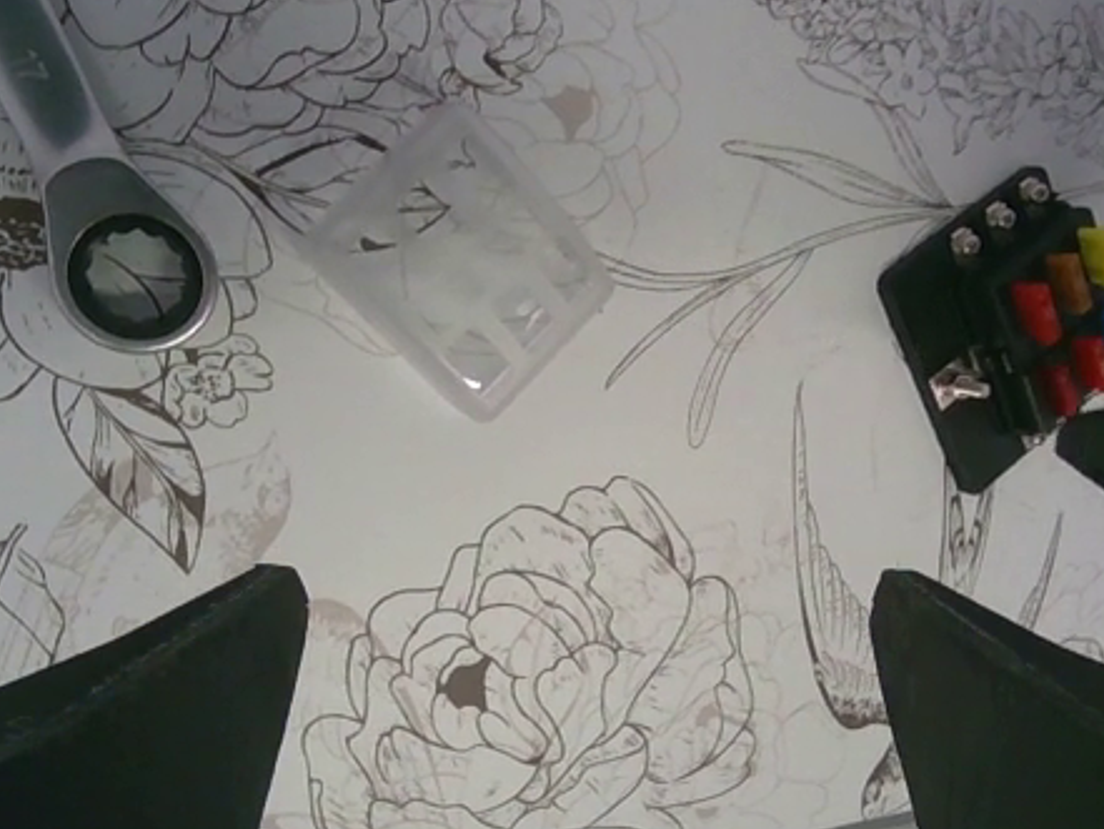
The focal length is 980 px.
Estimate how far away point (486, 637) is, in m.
0.270
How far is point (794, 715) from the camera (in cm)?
32.3
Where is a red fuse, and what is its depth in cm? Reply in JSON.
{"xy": [1032, 296], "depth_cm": 29.0}
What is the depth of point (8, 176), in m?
0.201
